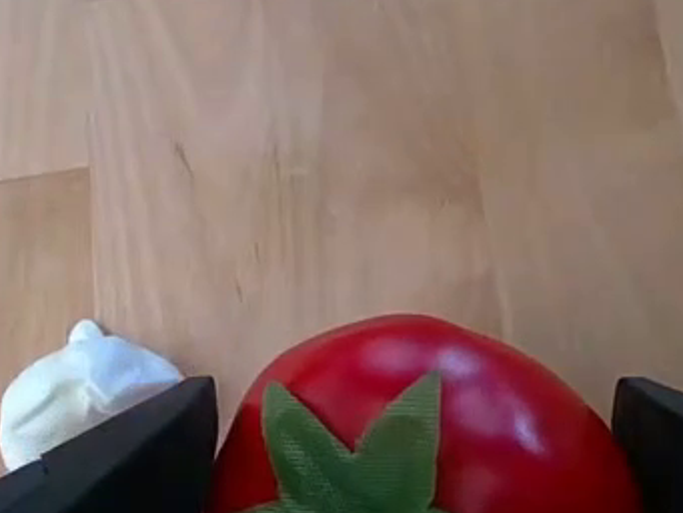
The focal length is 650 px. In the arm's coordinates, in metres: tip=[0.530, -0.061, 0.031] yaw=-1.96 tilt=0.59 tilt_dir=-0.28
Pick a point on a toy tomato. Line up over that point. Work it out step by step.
Toy tomato: pixel (425, 489)
Spot straight below the gripper: (419, 418)
Gap right in the image ≈ 0.001 m
Gap up in the image ≈ -0.010 m
Image right, in the arm's axes = (cos(yaw), sin(yaw)) = (cos(-1.96), sin(-1.96)) = (-0.379, -0.925)
Image up, in the arm's axes = (-sin(yaw), cos(yaw)) = (0.925, -0.379)
Move = gap right * image right + gap up * image up = 0.001 * (-0.379, -0.925) + (-0.010) * (0.925, -0.379) = (-0.010, 0.003) m
New position = tip + move = (0.530, -0.061) + (-0.010, 0.003) = (0.520, -0.058) m
Distance to move = sqrt((-0.010)^2 + 0.003^2) = 0.010 m
Lined up already (within 0.02 m)? 0.010 < 0.02, so yes
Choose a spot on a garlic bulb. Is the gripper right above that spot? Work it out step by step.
Garlic bulb: pixel (79, 391)
Spot straight below the gripper: (419, 418)
Gap right in the image ≈ -0.059 m
Gap up in the image ≈ 0.005 m
Image right, in the arm's axes = (cos(yaw), sin(yaw)) = (cos(-1.96), sin(-1.96)) = (-0.379, -0.925)
Image up, in the arm's axes = (-sin(yaw), cos(yaw)) = (0.925, -0.379)
Move = gap right * image right + gap up * image up = -0.059 * (-0.379, -0.925) + 0.005 * (0.925, -0.379) = (0.027, 0.053) m
New position = tip + move = (0.530, -0.061) + (0.027, 0.053) = (0.557, -0.008) m
Distance to move = sqrt(0.027^2 + 0.053^2) = 0.059 m
Lined up (within 0.02 m)? 0.059 >= 0.02, so no
